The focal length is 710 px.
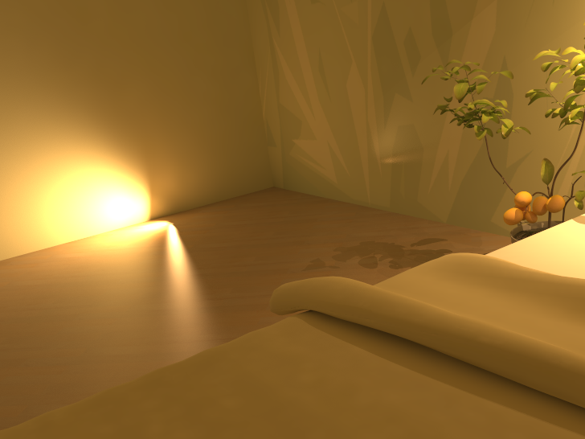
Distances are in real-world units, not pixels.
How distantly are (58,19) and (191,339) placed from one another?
2.20m

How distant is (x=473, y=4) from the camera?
2.98m

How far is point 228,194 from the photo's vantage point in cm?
462

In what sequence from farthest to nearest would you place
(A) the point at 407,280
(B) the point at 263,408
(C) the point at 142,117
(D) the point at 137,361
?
1. (C) the point at 142,117
2. (D) the point at 137,361
3. (A) the point at 407,280
4. (B) the point at 263,408

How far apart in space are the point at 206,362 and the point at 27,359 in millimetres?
1456

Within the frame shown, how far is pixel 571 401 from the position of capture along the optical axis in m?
1.04

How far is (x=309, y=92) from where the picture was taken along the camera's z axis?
4.16 meters

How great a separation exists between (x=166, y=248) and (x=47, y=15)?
140 centimetres

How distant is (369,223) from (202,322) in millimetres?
1252

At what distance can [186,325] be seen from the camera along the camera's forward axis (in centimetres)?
269

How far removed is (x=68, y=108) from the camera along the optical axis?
13.1ft

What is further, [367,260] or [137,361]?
[367,260]

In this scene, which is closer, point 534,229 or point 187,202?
point 534,229

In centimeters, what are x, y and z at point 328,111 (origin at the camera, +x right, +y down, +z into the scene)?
(20, -62, 406)

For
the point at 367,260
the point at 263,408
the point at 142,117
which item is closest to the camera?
the point at 263,408

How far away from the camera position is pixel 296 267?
3151mm

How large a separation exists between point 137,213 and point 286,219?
96cm

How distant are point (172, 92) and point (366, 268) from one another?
192cm

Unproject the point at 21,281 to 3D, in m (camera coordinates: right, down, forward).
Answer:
(-1.31, 0.30, 3.52)

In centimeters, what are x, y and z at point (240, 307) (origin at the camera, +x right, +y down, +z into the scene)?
(-20, 34, 278)

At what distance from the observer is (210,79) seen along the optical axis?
14.6 feet

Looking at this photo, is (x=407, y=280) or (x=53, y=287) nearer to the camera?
(x=407, y=280)

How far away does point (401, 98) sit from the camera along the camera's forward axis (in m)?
3.51
